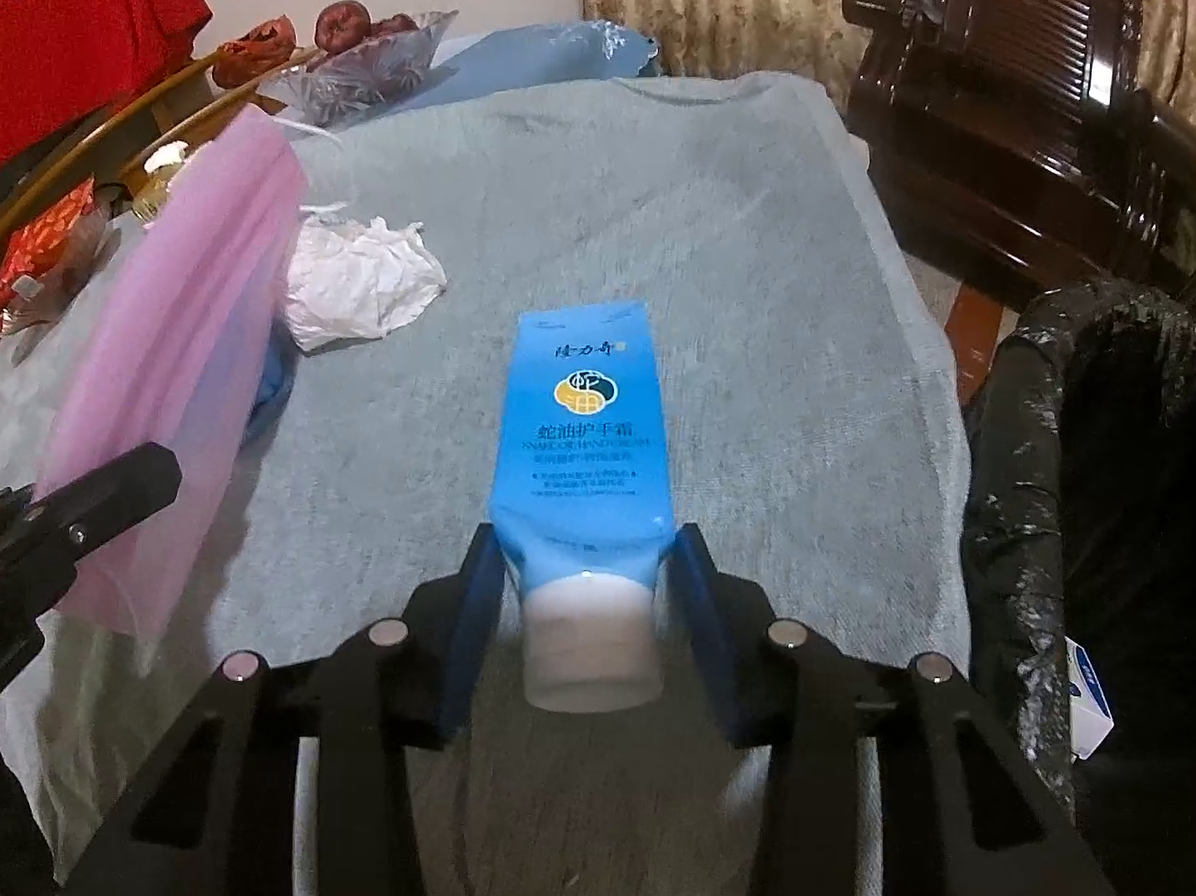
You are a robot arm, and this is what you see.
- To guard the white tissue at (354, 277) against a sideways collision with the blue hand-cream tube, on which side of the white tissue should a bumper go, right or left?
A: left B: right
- B
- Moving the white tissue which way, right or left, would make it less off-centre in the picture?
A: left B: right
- B
